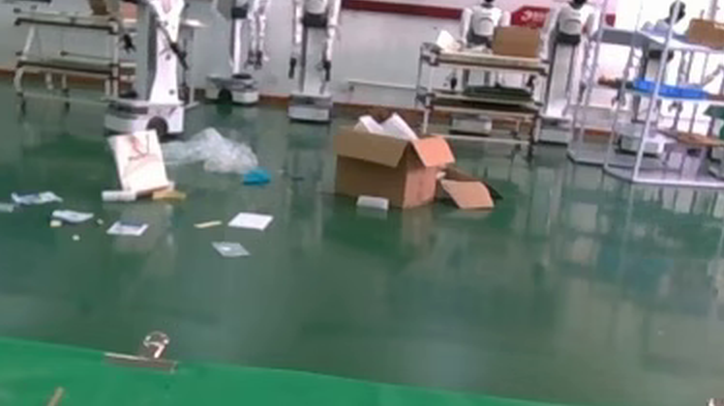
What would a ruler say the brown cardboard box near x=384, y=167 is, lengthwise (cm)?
I'd put the brown cardboard box near x=384, y=167 at 57 cm.
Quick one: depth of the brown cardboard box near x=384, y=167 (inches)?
Depth: 166 in.
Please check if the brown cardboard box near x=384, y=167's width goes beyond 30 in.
no
